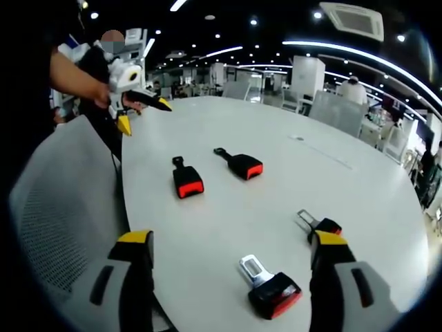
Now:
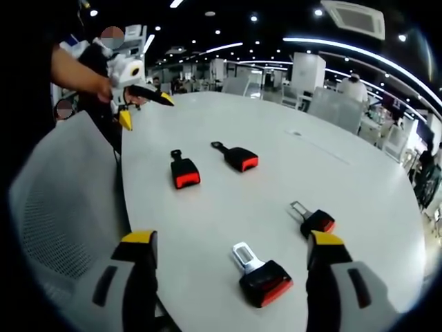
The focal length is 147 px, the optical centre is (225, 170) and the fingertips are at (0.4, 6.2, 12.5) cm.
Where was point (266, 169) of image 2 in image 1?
[271, 176]
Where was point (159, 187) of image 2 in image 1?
[161, 195]
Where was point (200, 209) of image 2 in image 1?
[205, 219]
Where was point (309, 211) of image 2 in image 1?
[316, 220]
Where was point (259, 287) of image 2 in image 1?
[269, 300]
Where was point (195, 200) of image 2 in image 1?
[199, 209]
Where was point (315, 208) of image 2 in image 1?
[322, 216]
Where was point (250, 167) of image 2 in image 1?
[255, 174]
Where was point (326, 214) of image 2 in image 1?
[333, 222]
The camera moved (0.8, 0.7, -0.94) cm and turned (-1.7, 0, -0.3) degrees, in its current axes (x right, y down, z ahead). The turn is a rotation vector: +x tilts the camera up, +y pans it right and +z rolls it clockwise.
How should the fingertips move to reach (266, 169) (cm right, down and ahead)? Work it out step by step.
In image 1: (271, 176)
Lens distortion: small
Corrected for the turn = (271, 176) rotated by (1.7, 0, 0.3) degrees = (271, 172)
Parallax in x = 271 - 266 = 5 px, too small to triangulate
Depth ≈ 32.8 cm
Right of the camera ≈ 9.5 cm
Down from the camera ≈ -0.2 cm
Offset = (right, down, depth) - fingertips = (9.5, -0.2, 32.8) - (0.4, 6.2, 12.5) = (9.1, -6.4, 20.3) cm
Would the fingertips close on that exact spot? no
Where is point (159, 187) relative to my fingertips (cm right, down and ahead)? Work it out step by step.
In image 1: (161, 195)
Lens distortion: small
Corrected for the turn = (161, 195) rotated by (1.7, 0, 0.3) degrees = (161, 190)
Parallax in y = 190 - 187 = 3 px, too small to triangulate
Depth ≈ 26.5 cm
Right of the camera ≈ -13.0 cm
Down from the camera ≈ 3.3 cm
Offset = (right, down, depth) - fingertips = (-13.0, 3.3, 26.5) - (0.4, 6.2, 12.5) = (-13.4, -2.9, 14.0) cm
Would the fingertips close on that exact spot? no
